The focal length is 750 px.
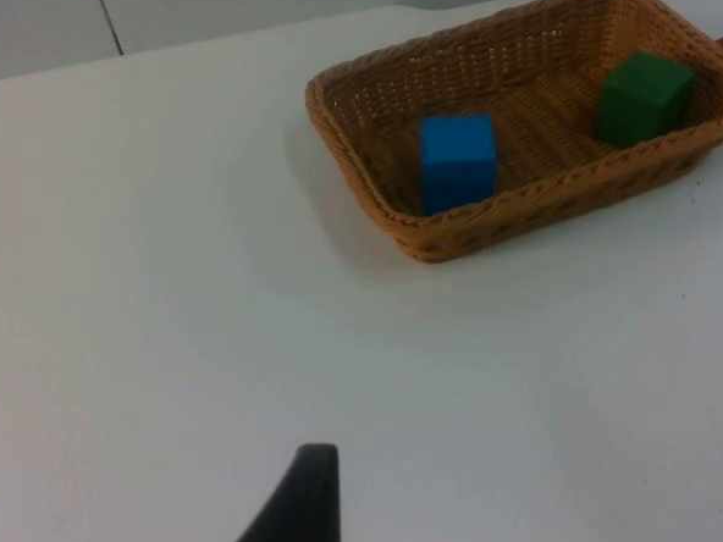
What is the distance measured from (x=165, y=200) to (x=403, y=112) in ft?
0.661

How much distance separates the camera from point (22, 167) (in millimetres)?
628

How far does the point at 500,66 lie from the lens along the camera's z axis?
617mm

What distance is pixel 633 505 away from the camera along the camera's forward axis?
0.401m

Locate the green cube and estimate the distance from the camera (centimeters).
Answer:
(645,97), 52.6 centimeters

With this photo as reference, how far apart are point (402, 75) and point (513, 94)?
99 mm

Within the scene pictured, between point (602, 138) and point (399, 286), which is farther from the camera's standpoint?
point (602, 138)

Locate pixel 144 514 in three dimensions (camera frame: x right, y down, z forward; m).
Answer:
(-0.121, 0.136, 0.418)

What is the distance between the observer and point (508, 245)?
0.530 meters

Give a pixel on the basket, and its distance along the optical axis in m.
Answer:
(451, 232), 0.466 m

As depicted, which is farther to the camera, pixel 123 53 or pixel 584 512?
pixel 123 53

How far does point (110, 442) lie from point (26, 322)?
0.405ft

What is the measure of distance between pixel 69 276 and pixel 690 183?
0.458m

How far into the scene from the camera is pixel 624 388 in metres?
0.448

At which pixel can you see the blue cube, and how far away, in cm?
[458,160], 50.1 cm

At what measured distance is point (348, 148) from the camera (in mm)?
515

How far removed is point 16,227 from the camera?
581mm

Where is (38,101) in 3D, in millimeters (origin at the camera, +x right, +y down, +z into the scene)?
(-293, -153, 689)

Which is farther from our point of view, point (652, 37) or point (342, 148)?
point (652, 37)

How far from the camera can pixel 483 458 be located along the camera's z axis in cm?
42.5
